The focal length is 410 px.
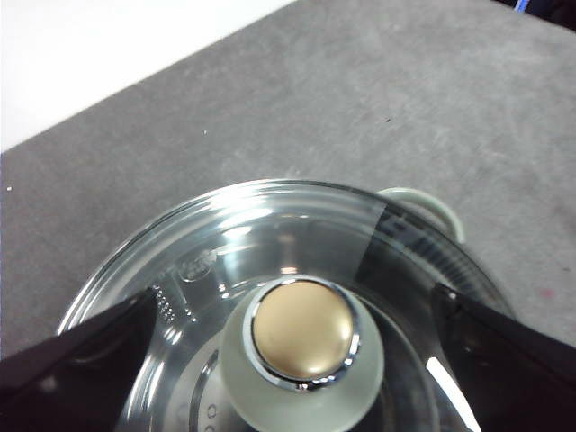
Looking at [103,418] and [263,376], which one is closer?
[103,418]

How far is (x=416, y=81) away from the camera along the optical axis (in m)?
0.555

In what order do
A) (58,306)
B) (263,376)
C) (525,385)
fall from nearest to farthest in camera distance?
1. (525,385)
2. (263,376)
3. (58,306)

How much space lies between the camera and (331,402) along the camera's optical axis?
16.5 centimetres

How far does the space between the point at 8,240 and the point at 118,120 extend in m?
0.184

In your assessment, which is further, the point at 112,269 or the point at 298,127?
the point at 298,127

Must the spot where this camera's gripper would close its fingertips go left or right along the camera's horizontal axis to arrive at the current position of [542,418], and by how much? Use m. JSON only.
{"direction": "right", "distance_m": 0.051}

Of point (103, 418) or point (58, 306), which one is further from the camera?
point (58, 306)

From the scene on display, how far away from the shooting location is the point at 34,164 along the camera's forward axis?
0.459 metres

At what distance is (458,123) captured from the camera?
1.668 feet

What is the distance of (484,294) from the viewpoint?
23.0 centimetres

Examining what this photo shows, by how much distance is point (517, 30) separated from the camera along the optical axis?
2.068 ft

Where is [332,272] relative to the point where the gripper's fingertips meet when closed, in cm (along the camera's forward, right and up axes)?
(14.3, 2.6, -1.1)

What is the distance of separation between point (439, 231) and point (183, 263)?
6.11 inches

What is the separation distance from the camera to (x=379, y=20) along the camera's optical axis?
644mm

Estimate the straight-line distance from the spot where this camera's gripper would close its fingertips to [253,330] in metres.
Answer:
0.037

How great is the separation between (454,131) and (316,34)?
26.5 cm

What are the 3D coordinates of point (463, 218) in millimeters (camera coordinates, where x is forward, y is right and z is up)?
(426, 176, -2)

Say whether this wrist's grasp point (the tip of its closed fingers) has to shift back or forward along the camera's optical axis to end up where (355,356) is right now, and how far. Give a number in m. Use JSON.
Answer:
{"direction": "forward", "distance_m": 0.025}

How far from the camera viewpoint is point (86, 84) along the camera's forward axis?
49.8 centimetres

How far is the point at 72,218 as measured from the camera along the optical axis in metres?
0.418

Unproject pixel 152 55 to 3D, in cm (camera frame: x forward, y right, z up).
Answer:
(54.5, -18.8, 21.4)

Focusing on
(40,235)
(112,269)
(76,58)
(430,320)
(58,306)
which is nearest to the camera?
(112,269)

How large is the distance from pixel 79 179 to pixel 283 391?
0.382 metres

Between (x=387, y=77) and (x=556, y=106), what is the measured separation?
8.58 inches

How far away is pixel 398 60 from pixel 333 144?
0.642 feet

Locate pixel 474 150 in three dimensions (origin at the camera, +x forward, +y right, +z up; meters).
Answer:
(0.482, 0.211, 0.077)
